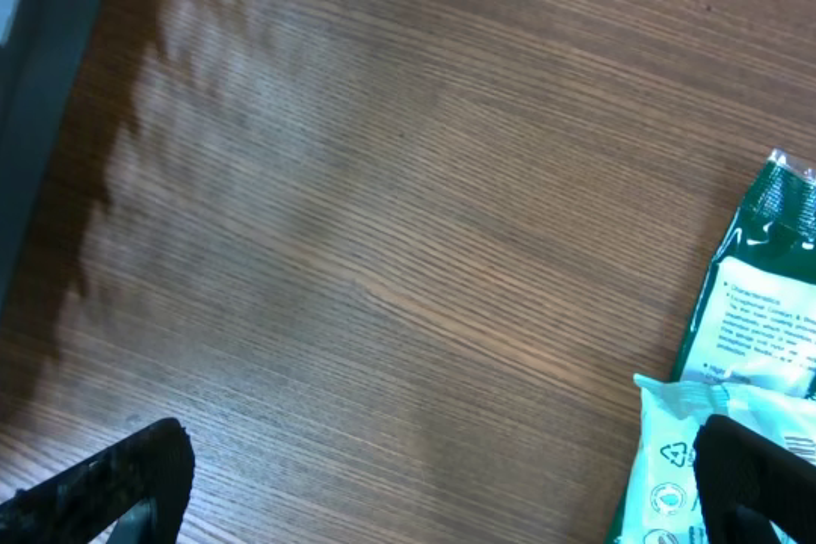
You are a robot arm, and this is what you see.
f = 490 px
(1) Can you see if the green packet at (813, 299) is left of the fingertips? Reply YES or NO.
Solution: NO
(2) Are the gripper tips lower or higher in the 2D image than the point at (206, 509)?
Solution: In the 2D image, the gripper tips appear higher than the point at (206, 509).
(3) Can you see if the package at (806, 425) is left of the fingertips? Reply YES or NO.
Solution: NO
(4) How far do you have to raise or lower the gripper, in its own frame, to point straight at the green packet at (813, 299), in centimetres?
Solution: It's 2.5 centimetres down in the gripper's frame.
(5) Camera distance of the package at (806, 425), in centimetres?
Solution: Maybe 18.5 centimetres.
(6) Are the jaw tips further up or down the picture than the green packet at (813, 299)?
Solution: In the picture, the jaw tips appear further down.
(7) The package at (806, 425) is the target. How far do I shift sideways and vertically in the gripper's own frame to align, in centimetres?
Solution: Move 13.7 centimetres right and 6.1 centimetres down.
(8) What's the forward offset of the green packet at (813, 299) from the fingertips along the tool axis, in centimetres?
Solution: Roughly 10.4 centimetres ahead of the tips.
